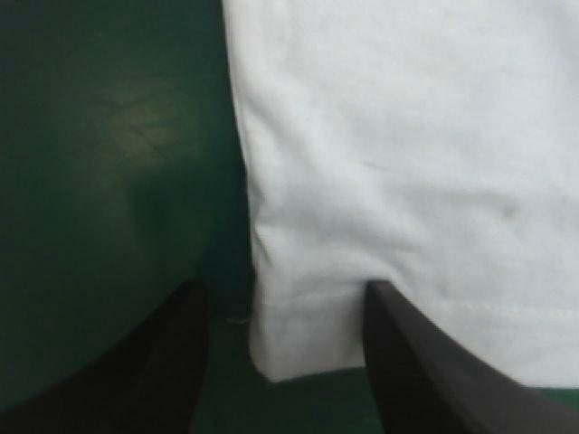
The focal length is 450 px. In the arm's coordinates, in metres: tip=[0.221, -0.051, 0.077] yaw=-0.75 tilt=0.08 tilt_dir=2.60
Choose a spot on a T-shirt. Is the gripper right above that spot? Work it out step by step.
T-shirt: at (298, 344)
Going straight down, the gripper lands at: (291, 312)
Gap right in the image: about 0.002 m
Gap up in the image: about -0.011 m
Image right, in the arm's axes = (cos(yaw), sin(yaw)) = (cos(-0.75), sin(-0.75)) = (0.732, -0.682)
Image up, in the arm's axes = (-sin(yaw), cos(yaw)) = (0.682, 0.732)
Move = gap right * image right + gap up * image up = 0.002 * (0.732, -0.682) + (-0.011) * (0.682, 0.732) = (-0.006, -0.009) m
Target = tip + move = (0.221, -0.051) + (-0.006, -0.009) = (0.215, -0.060) m
Length of the move = sqrt((-0.006)^2 + (-0.009)^2) = 0.011 m
Lined up (within 0.02 m)? 0.011 < 0.02, so yes
